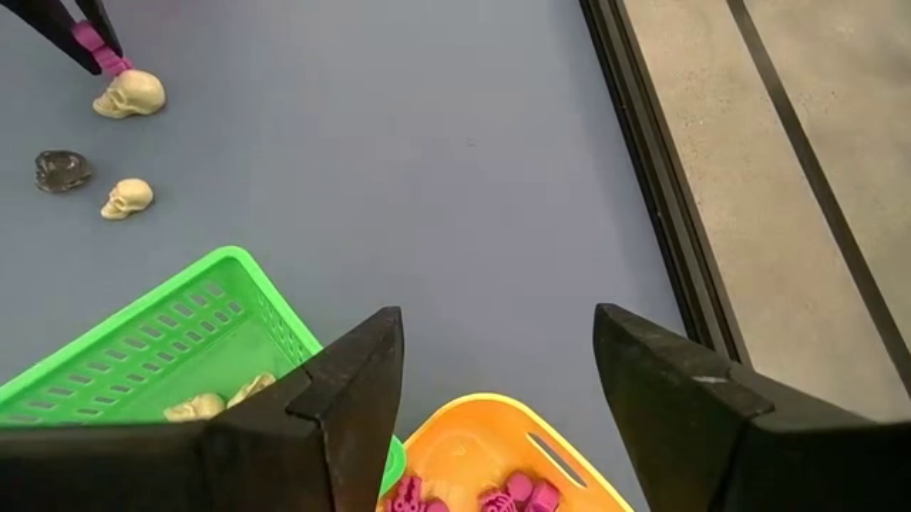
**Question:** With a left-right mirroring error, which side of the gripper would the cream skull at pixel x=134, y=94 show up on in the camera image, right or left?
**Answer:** right

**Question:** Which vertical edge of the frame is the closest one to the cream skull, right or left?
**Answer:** left

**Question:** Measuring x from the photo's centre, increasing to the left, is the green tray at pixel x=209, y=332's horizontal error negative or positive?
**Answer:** positive

